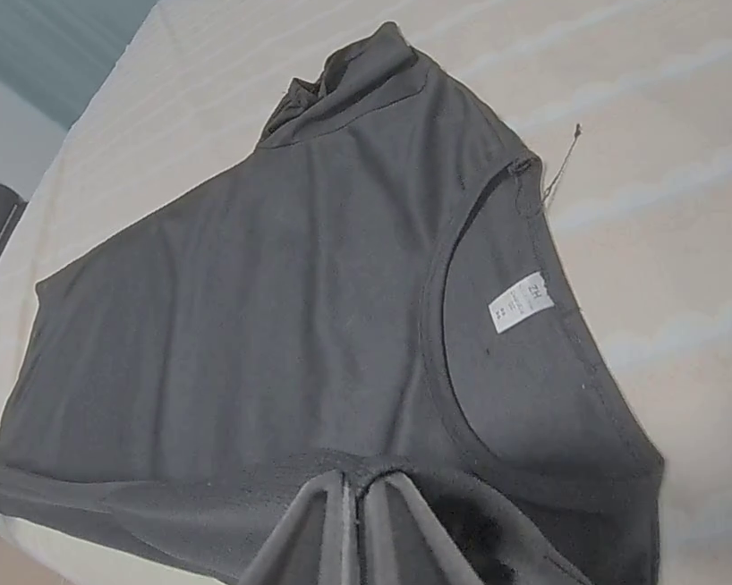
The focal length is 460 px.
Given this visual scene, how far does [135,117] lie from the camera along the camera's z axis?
27.76 inches

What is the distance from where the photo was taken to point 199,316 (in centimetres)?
35.2

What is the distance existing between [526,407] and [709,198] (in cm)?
13.7

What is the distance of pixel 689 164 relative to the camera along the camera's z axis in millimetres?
208

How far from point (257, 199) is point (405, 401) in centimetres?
22.5

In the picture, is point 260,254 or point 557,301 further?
point 260,254

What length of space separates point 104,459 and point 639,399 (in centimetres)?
36.8

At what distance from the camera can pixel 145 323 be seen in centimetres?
38.9

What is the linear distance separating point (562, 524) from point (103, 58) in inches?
94.27

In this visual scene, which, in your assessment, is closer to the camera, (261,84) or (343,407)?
(343,407)

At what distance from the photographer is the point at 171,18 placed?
983 mm

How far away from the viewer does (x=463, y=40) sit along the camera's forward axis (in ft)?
1.114

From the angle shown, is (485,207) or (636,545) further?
(485,207)

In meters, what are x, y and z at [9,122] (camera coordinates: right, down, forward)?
(-1.888, -0.854, 1.938)

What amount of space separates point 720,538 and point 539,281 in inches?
5.46

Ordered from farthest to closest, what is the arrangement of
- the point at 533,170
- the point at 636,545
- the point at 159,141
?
the point at 159,141, the point at 533,170, the point at 636,545

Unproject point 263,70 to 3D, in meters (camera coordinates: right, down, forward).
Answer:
(-0.123, -0.265, 0.508)

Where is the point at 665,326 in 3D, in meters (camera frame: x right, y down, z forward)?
(0.133, 0.018, 0.188)

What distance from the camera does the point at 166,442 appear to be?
0.308 metres

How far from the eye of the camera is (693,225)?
19.6cm

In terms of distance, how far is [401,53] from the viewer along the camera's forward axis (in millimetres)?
349

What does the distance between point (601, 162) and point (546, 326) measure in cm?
10.1

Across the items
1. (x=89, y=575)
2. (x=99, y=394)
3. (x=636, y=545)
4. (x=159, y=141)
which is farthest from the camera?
(x=159, y=141)
